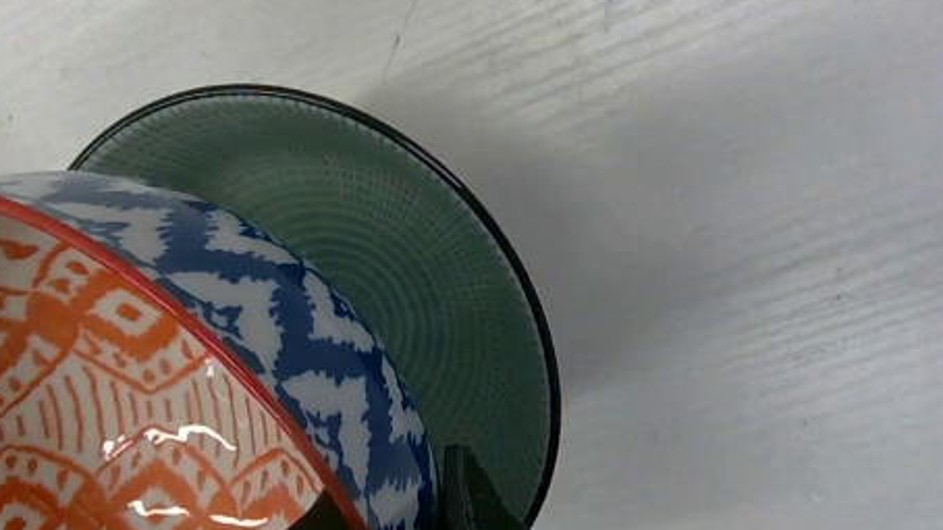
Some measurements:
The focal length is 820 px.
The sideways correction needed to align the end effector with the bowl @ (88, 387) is 6 centimetres to the left.
